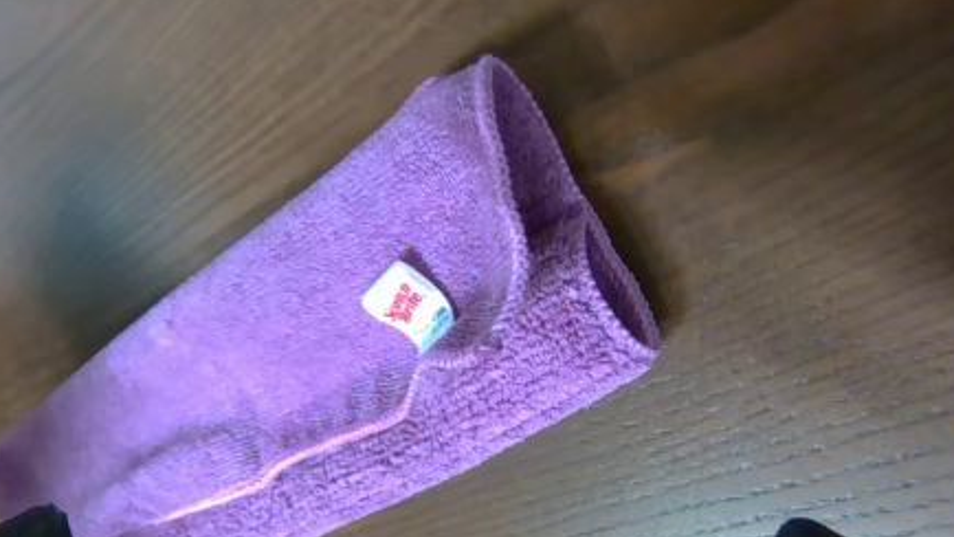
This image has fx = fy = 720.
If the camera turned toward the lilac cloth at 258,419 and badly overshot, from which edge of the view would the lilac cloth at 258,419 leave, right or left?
right
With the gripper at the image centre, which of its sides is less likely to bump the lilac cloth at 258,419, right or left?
right
